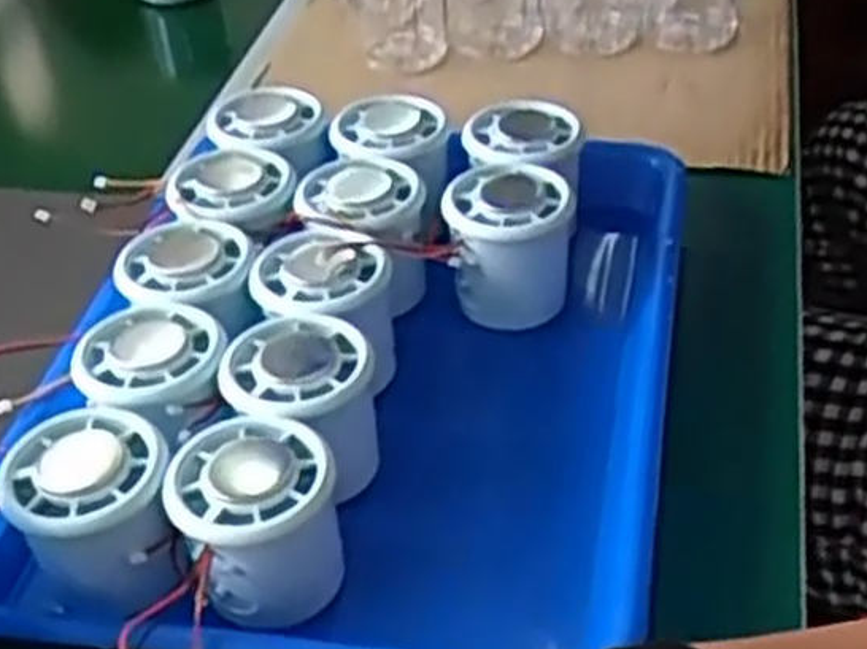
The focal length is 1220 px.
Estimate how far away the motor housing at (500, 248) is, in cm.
55.8
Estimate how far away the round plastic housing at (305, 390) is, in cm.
47.5
